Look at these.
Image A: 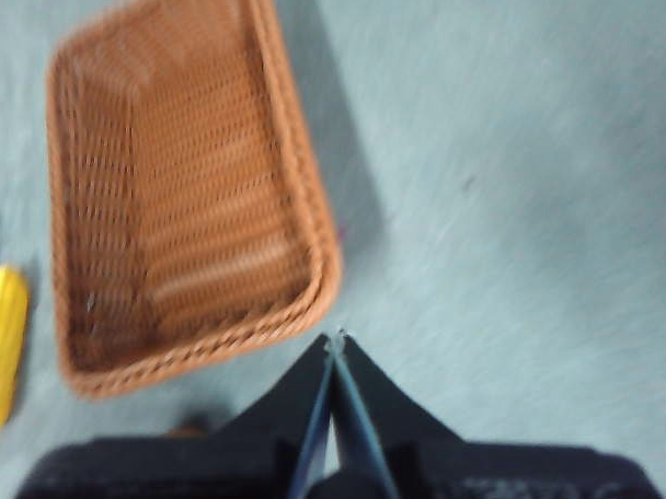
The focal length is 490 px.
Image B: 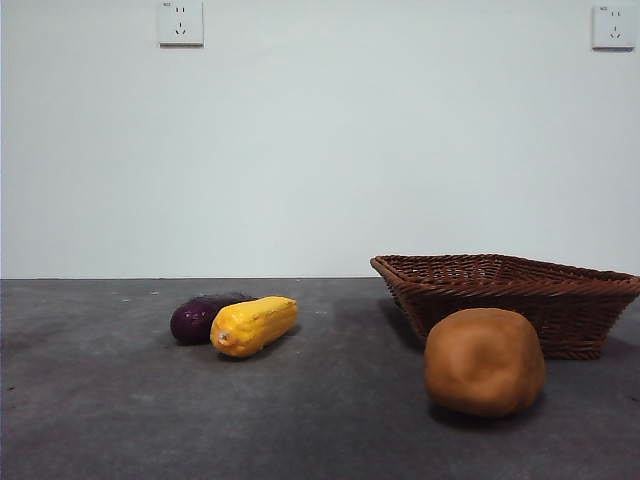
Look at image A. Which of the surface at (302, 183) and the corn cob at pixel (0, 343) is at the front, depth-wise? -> the surface at (302, 183)
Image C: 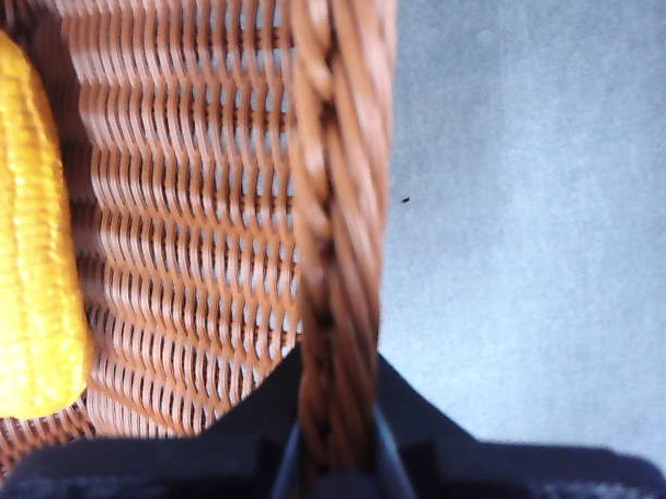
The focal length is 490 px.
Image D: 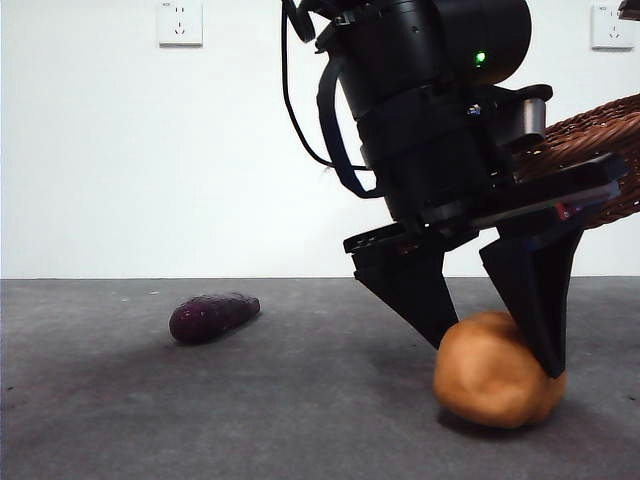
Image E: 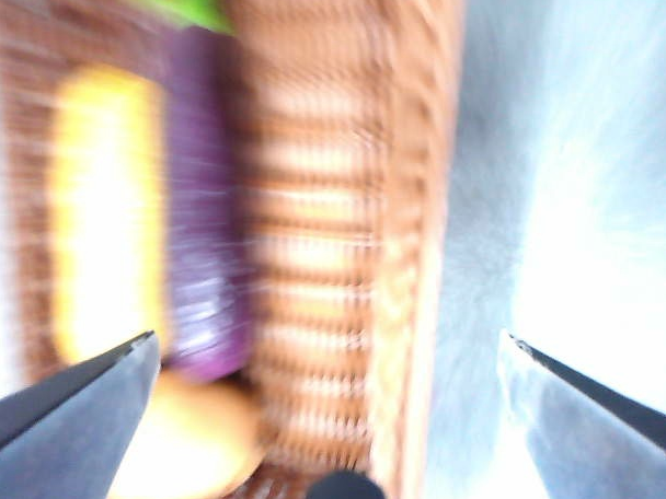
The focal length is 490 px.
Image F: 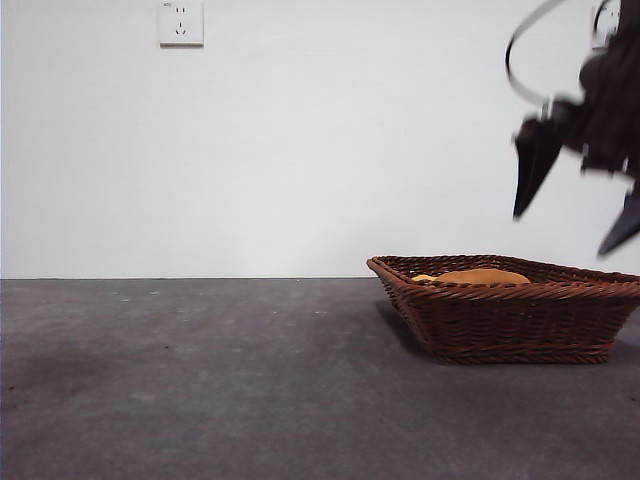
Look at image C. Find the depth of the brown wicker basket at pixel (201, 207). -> 18.1 centimetres
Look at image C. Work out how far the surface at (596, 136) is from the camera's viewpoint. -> 28.2 centimetres
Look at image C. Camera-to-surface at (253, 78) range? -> 16.6 centimetres
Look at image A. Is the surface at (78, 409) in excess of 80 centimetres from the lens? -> no
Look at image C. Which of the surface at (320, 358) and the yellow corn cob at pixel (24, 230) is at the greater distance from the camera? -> the yellow corn cob at pixel (24, 230)
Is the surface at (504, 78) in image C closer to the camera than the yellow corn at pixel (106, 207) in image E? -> no
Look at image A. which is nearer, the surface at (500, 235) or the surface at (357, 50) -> the surface at (500, 235)
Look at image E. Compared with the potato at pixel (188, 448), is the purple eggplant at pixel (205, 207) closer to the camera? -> no
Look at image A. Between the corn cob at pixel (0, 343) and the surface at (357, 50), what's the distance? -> 35.1 centimetres
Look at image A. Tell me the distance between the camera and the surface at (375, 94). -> 35.2 centimetres
